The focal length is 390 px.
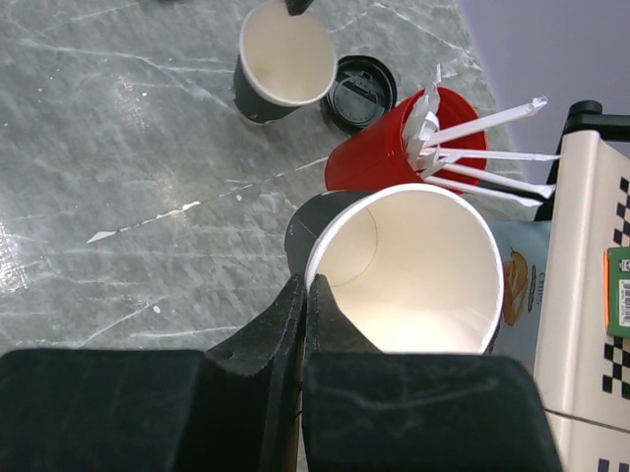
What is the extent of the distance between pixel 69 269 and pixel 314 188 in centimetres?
26.5

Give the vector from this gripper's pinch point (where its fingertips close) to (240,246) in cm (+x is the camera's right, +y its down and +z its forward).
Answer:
(-8.3, -0.5, 27.2)

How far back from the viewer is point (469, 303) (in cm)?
17.0

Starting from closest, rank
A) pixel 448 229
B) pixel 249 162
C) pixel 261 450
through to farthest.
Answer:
pixel 261 450 → pixel 448 229 → pixel 249 162

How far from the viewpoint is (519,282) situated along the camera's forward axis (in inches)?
19.36

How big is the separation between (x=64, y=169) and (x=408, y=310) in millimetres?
346

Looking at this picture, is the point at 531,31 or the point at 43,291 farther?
the point at 531,31

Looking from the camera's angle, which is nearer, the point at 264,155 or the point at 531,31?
the point at 264,155

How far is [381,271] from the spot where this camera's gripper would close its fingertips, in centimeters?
7.3

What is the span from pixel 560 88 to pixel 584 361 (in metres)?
0.429

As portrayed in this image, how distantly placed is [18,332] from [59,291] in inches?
1.77

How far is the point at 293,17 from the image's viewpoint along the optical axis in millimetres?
332

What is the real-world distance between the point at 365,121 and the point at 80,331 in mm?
385

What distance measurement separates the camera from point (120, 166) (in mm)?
381

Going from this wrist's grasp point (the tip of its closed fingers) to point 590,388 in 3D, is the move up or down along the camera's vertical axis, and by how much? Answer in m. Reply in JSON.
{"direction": "down", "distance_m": 0.097}

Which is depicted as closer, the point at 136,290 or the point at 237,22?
the point at 136,290

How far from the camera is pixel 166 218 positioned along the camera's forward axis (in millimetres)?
393

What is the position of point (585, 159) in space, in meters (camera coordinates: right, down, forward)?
(0.219, -0.062, 0.319)

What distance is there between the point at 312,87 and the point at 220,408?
34.0 centimetres

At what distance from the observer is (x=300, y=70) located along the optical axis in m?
0.353

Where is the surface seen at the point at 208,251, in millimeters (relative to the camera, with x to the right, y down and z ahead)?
(-120, 18, 407)

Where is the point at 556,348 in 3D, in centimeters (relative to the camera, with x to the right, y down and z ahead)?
(17.3, 8.5, 28.3)

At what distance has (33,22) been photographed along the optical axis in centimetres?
36.6

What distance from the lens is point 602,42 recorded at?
1.601 ft

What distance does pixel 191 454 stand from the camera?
3.2 centimetres

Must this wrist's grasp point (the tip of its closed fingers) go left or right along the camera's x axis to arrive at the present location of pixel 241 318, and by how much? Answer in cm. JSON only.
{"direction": "left", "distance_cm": 8.1}

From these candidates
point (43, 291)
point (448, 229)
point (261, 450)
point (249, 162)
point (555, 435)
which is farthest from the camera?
point (249, 162)
